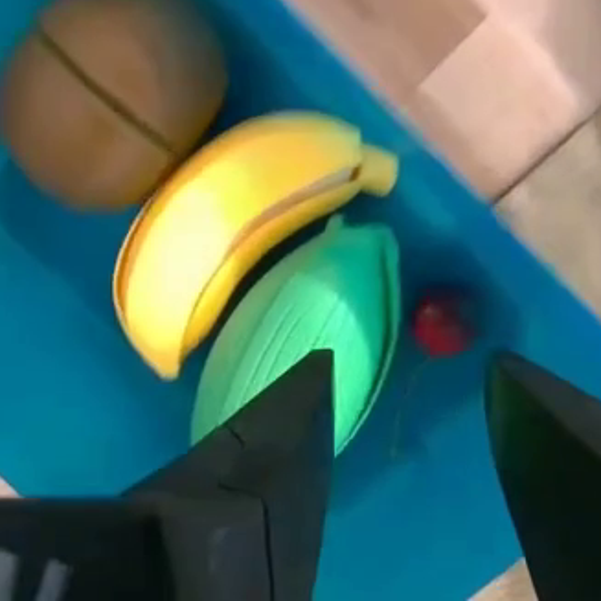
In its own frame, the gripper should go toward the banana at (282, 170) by 3.1 cm to the left and 2.6 cm up.
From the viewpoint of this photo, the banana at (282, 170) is 15.7 cm away.
